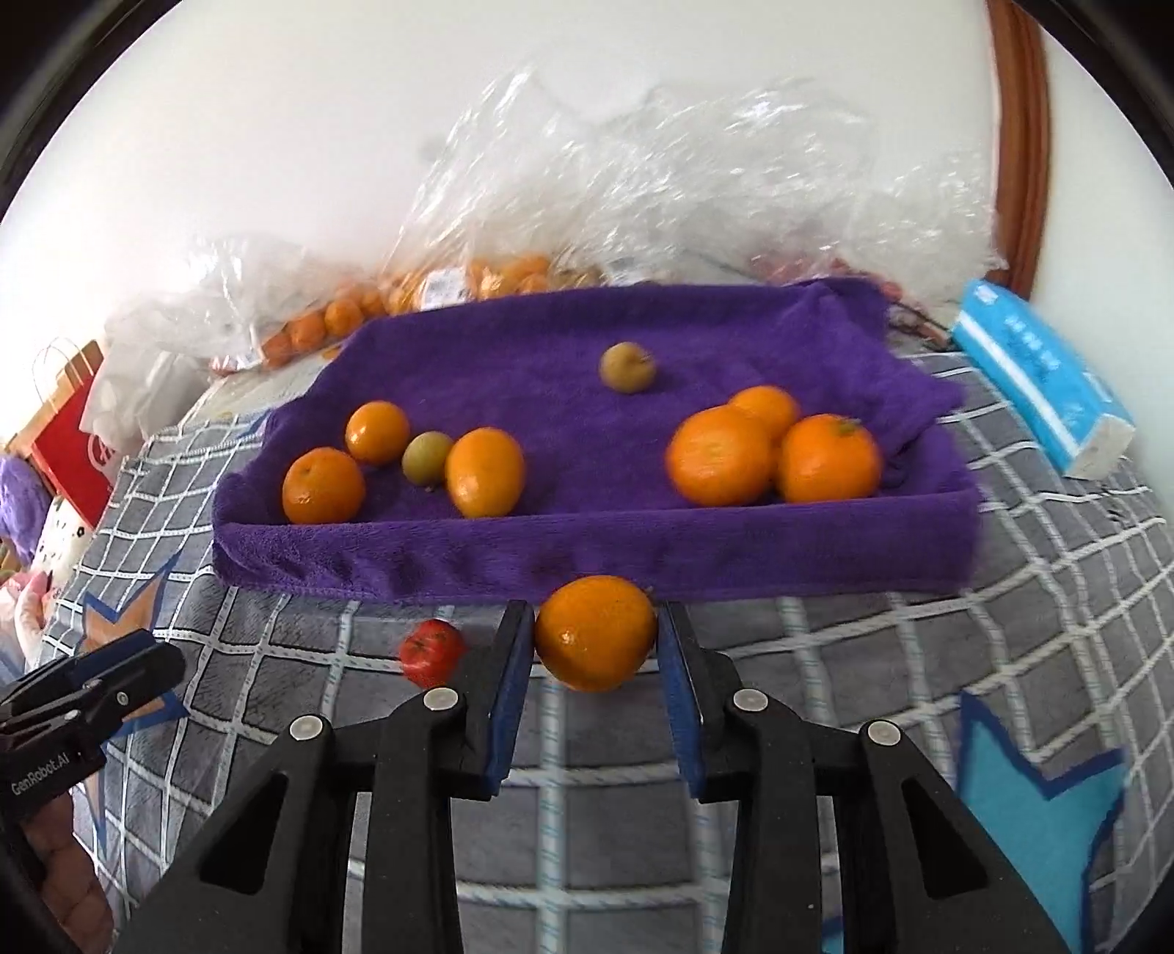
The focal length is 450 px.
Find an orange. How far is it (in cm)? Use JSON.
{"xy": [596, 627], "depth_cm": 10.9}
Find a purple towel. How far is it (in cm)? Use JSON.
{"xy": [515, 365], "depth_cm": 27.4}
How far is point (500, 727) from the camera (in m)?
0.075
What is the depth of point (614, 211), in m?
0.299
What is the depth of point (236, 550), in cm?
14.9
